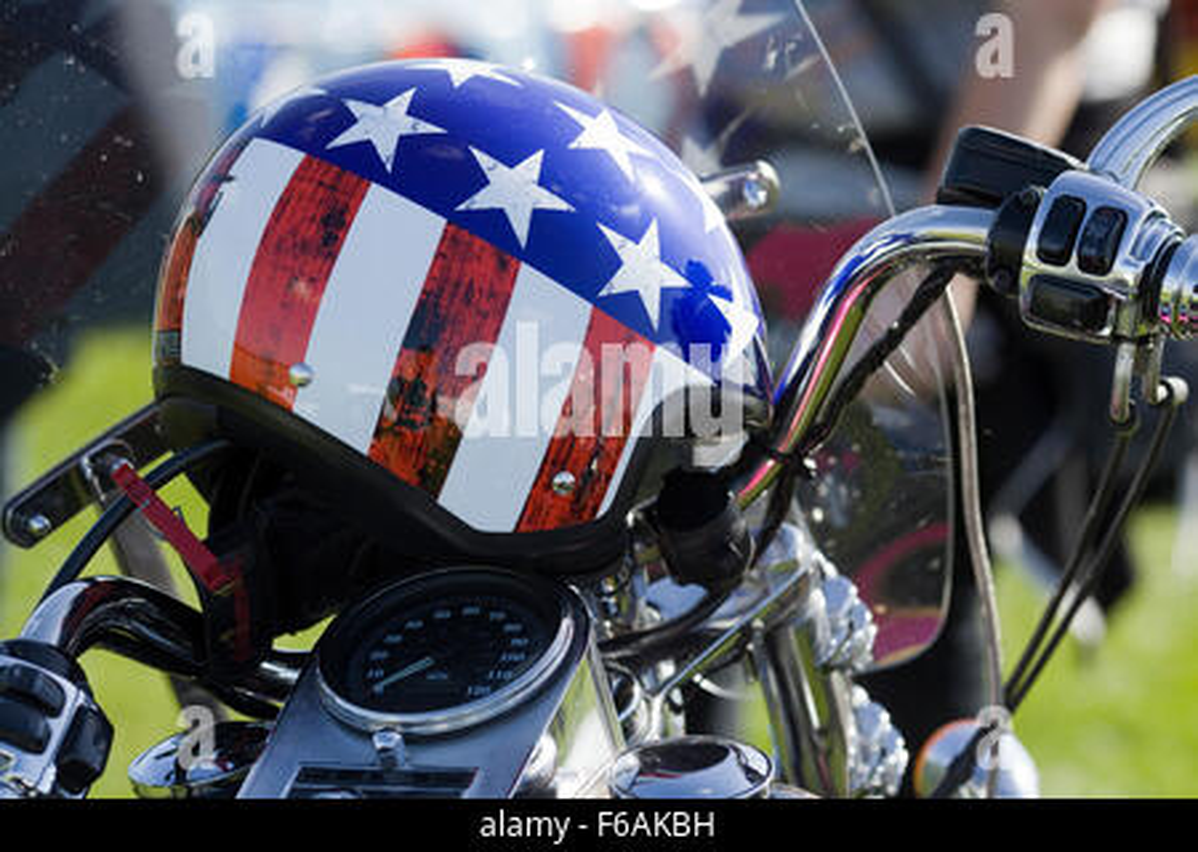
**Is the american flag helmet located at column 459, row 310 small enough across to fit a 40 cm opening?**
Yes.

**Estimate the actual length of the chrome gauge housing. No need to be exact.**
Best guess, 11 cm.

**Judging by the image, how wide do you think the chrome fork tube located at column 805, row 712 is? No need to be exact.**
My estimate is 4 cm.

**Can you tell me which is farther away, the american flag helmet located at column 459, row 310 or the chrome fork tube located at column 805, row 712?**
The chrome fork tube sits farther back.

